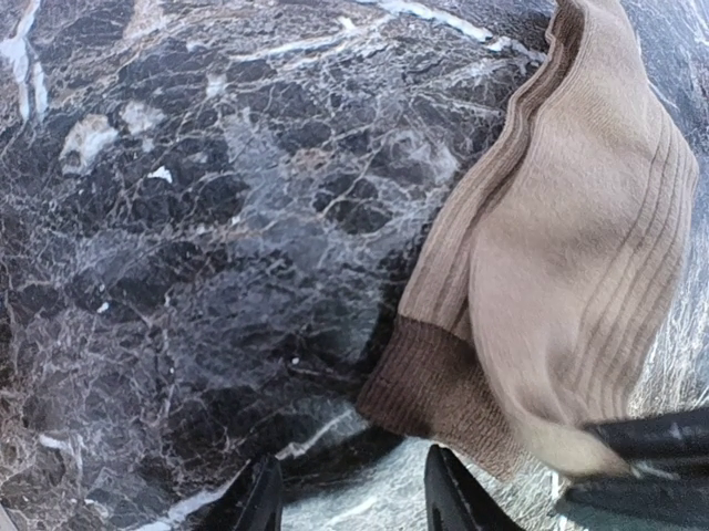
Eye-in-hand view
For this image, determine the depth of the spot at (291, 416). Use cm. Somewhere near 9.5 cm.
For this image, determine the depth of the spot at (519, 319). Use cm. Somewhere near 9.0 cm.
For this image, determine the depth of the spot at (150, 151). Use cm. Somewhere near 8.0 cm.
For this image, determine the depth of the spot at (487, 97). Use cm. Somewhere near 10.3 cm.
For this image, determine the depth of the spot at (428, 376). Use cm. Somewhere near 9.4 cm.
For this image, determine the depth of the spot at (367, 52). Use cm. Somewhere near 9.2 cm.
